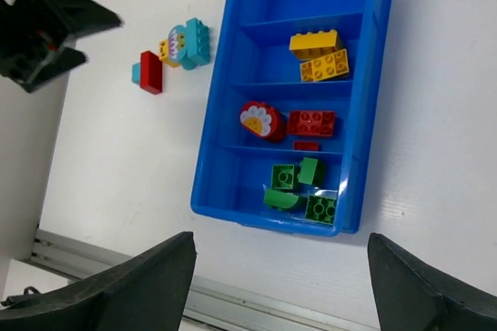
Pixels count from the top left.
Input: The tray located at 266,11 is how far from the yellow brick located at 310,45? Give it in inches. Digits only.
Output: 4.9
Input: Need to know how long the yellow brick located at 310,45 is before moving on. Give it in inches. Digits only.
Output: 2.6
